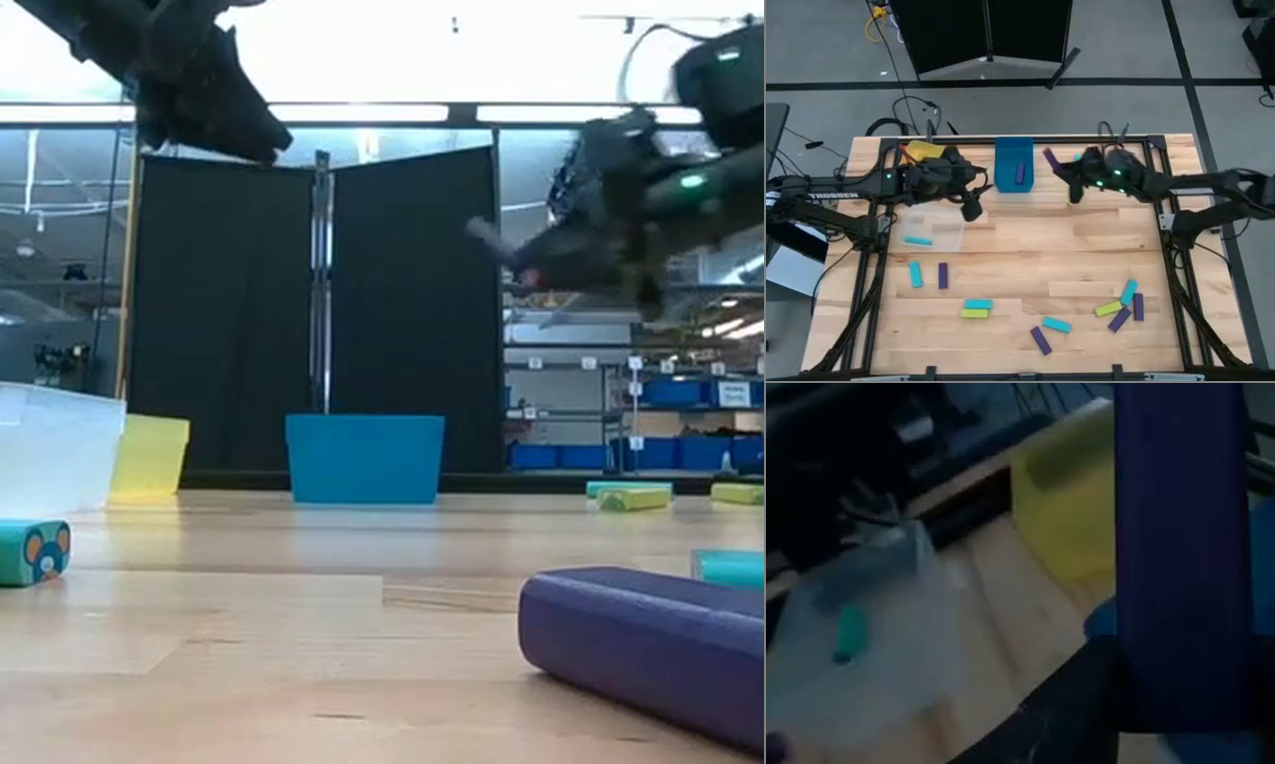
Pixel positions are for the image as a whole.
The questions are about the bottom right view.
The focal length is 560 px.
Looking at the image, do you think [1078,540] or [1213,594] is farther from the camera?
[1078,540]

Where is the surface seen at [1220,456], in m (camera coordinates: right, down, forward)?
(0.035, -0.021, 0.094)

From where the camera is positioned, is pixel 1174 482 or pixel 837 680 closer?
pixel 1174 482

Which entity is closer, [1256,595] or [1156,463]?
[1156,463]

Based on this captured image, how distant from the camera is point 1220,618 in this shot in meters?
0.090

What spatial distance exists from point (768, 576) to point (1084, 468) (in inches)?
17.50

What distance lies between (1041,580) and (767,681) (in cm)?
21.4

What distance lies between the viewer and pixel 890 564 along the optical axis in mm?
578

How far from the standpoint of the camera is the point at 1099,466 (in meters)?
0.588

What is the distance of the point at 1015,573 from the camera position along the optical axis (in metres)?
0.522

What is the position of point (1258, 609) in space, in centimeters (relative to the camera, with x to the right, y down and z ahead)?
(14.8, 2.3, 33.0)

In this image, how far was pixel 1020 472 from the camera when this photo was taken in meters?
0.557

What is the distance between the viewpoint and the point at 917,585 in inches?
22.12

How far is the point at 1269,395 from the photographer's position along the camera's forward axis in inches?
93.22

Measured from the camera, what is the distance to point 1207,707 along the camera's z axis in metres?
0.088

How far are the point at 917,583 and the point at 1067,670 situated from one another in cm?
48.8

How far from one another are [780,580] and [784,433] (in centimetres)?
23.2

